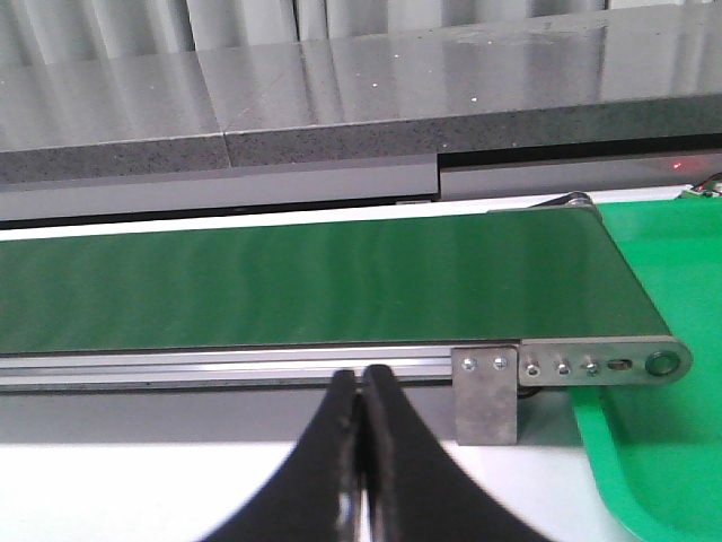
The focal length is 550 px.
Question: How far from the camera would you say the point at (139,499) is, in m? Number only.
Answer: 0.310

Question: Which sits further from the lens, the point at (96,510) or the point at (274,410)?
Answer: point at (274,410)

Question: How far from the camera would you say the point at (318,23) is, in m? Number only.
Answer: 1.101

